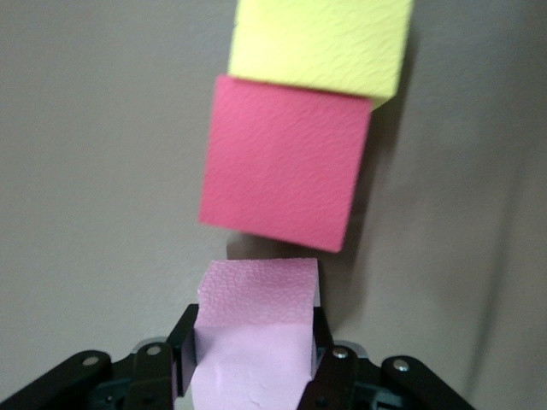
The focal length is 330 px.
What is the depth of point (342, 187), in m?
0.127
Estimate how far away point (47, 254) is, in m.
0.213
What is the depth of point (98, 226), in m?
0.205
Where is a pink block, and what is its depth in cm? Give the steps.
Position in the image: (285, 151)
Edge pixels: (266, 236), (295, 88)
Apparent size = sqrt((295 - 266)^2 + (236 - 88)^2) = 151 px
Real size ≈ 5.7 cm
Depth = focal length * real size / apparent size = 330 * 5.7 / 151 = 12.5 cm
